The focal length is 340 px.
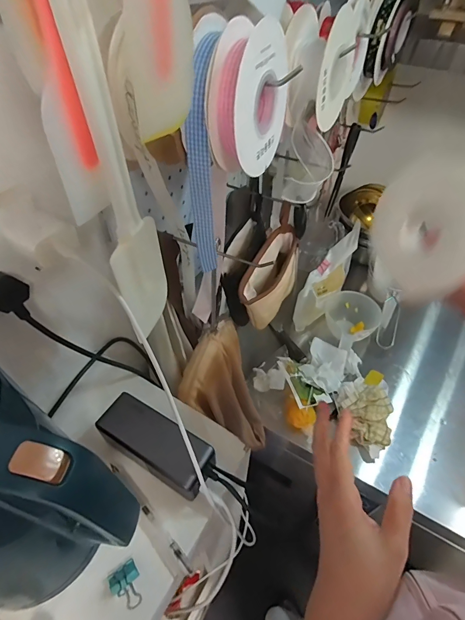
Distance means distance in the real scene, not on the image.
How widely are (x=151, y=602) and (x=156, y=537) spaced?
0.052m

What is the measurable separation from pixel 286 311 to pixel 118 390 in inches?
23.08

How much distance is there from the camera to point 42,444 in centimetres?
17.4

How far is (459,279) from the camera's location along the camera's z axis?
0.285m

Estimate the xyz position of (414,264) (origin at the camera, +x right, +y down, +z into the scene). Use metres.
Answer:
(0.170, -0.043, 0.319)

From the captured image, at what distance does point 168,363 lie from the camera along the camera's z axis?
0.522 metres

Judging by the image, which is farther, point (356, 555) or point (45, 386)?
point (45, 386)

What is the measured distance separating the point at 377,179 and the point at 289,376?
0.831m

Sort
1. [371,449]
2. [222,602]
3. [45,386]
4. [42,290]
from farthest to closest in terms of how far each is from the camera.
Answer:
[222,602] > [371,449] > [45,386] > [42,290]

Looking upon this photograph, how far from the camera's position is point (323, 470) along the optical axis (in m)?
0.310

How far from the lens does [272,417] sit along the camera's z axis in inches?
26.63

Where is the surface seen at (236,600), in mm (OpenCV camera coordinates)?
(13, 939, 1103)

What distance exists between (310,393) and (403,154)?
0.817m

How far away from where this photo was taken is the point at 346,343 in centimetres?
75.6

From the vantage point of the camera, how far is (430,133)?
0.952 meters

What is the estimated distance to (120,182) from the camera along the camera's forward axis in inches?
9.52

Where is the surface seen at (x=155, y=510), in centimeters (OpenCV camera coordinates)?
(-8.3, 21.5, 36.7)

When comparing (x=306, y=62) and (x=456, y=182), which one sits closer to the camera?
(x=456, y=182)

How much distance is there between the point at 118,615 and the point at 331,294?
28.42 inches

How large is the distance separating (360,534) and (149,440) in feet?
0.699

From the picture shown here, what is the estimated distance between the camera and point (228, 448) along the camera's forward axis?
1.370 ft

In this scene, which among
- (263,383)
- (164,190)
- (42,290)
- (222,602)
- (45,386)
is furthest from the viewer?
(222,602)
